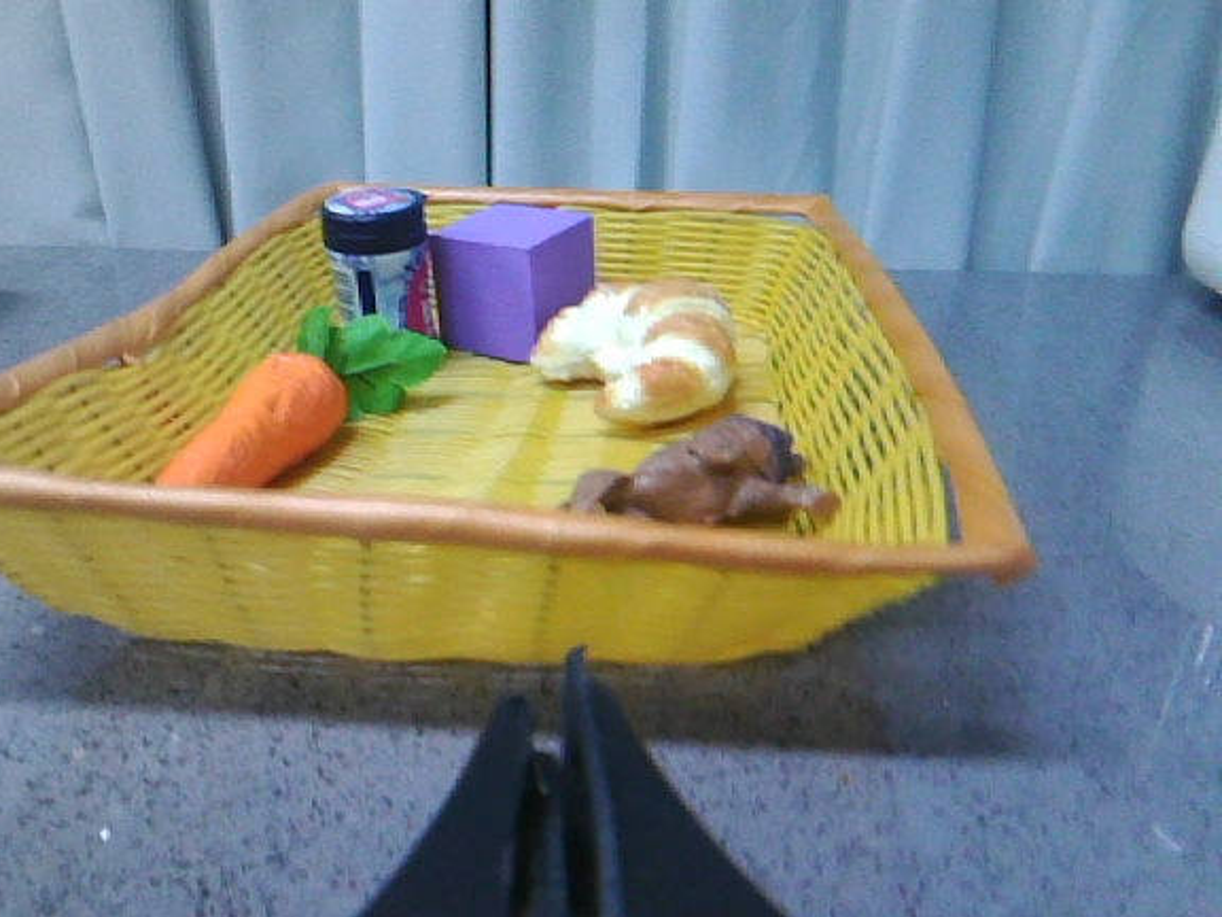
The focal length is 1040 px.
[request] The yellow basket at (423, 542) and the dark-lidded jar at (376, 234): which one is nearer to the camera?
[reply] the yellow basket
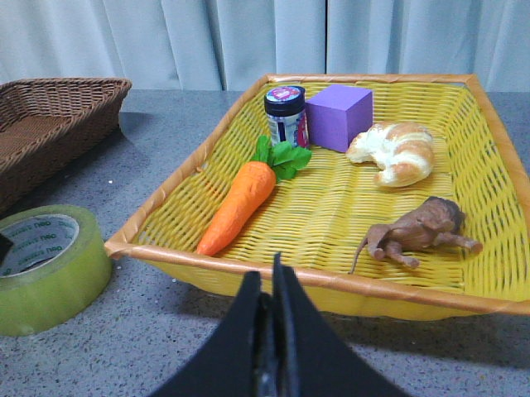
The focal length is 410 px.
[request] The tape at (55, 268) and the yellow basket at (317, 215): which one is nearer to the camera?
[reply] the tape
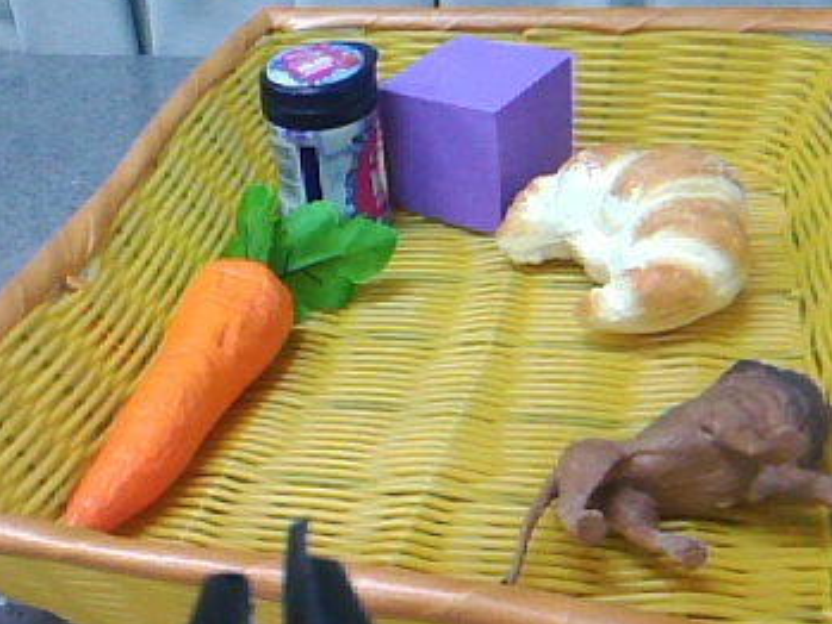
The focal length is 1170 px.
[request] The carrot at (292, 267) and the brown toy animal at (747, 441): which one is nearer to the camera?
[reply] the brown toy animal
